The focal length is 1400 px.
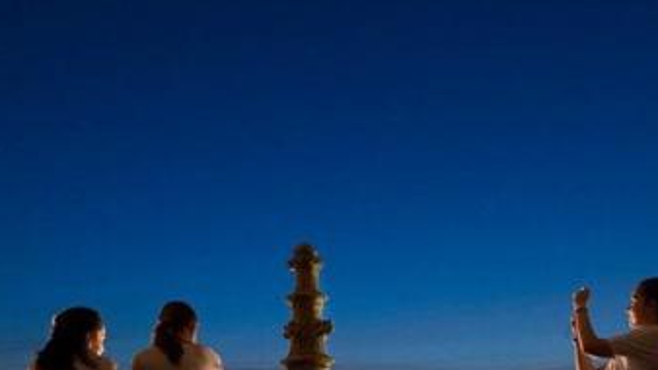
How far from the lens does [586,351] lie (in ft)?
22.0

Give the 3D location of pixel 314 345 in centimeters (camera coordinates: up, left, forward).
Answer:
(-91, 8, 790)

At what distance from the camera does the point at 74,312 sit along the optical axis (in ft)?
22.1

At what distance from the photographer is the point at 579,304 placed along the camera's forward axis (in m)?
6.75

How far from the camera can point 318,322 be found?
313 inches

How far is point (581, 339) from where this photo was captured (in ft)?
22.1

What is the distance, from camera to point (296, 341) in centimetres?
789

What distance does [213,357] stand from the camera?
6.97 m

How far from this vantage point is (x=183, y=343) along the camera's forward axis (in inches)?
271

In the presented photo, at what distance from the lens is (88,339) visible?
6.78 metres
